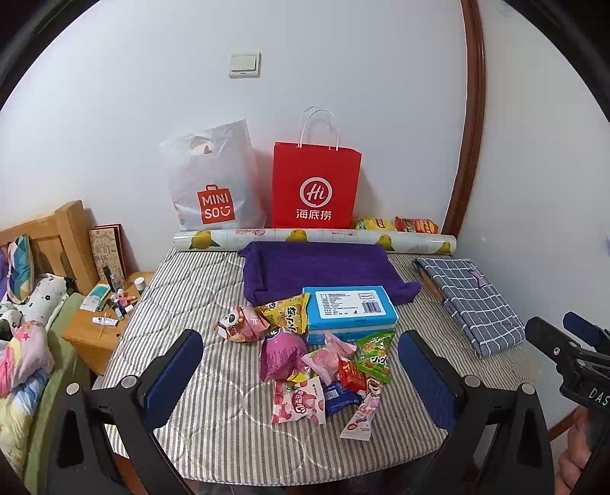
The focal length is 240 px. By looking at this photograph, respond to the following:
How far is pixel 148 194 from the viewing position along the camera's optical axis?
63.7cm

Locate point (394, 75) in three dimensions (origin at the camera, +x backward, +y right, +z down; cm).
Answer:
(-51.5, 29.4, -59.6)

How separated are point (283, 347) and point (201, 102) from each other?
0.679m

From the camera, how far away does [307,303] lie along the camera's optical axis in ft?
1.231

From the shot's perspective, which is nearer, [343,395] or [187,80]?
[343,395]

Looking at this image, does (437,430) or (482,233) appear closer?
(437,430)

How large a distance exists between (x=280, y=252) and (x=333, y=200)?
20.2cm

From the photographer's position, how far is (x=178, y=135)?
559 mm

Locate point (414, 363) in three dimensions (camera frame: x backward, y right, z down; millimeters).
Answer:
(-89, 50, 44)

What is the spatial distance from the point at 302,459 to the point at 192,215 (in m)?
0.584

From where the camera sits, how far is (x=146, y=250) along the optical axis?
2.432 feet

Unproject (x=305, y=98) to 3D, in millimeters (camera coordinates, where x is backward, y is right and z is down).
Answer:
(-553, 13, -479)

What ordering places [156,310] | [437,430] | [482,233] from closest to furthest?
[437,430] < [156,310] < [482,233]

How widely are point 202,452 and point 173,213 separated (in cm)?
70.2

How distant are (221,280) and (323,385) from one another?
0.321m

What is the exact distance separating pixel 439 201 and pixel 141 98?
1118 millimetres

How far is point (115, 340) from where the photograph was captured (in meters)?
0.481

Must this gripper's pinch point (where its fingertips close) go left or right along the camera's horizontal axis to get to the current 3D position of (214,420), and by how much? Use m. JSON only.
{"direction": "left", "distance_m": 0.114}

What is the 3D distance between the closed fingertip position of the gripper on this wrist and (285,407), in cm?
20.2

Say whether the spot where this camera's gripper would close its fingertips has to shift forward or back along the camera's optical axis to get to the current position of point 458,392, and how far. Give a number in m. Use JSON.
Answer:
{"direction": "back", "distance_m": 0.072}

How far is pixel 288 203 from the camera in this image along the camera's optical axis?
1.994ft

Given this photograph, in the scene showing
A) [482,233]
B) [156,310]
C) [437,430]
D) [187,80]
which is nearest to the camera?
[437,430]

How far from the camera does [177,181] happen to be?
1.696ft

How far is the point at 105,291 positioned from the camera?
0.621 meters

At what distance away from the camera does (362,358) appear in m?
0.317

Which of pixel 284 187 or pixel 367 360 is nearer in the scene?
pixel 367 360

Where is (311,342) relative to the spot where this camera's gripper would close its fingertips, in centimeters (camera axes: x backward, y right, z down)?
(-23.1, 1.7, 9.0)
